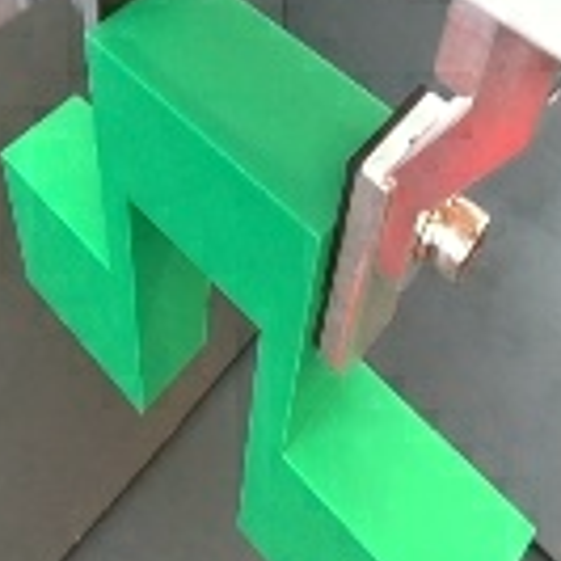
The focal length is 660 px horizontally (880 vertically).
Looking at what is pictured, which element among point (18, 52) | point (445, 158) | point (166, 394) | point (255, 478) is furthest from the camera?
point (166, 394)

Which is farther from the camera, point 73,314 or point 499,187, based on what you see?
point 499,187

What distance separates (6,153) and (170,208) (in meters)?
0.087

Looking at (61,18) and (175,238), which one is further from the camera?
(61,18)

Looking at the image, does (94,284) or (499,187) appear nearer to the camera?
(94,284)

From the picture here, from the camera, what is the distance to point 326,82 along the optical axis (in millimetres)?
146

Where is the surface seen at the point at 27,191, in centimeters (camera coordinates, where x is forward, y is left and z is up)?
(20.6, 8.2, 2.2)

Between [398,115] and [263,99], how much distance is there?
3.3 cm

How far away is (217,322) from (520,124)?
339 millimetres

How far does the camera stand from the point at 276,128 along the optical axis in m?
0.137

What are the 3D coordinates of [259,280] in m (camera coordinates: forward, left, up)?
(0.141, 0.005, 0.000)

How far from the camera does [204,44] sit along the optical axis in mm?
149

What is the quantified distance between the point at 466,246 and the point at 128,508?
0.320 metres

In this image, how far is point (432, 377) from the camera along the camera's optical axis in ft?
1.395

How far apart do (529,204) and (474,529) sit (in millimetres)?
237

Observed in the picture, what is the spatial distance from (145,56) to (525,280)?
0.950ft

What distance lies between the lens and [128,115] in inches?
5.84

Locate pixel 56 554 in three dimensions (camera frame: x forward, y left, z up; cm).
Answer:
(35.9, 12.8, -11.8)

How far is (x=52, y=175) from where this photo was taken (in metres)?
0.206

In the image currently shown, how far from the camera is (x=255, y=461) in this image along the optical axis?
0.585 feet

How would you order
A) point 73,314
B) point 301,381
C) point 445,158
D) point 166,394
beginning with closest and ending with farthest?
1. point 445,158
2. point 301,381
3. point 73,314
4. point 166,394

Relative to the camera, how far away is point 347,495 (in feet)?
0.537

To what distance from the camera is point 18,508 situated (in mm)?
344
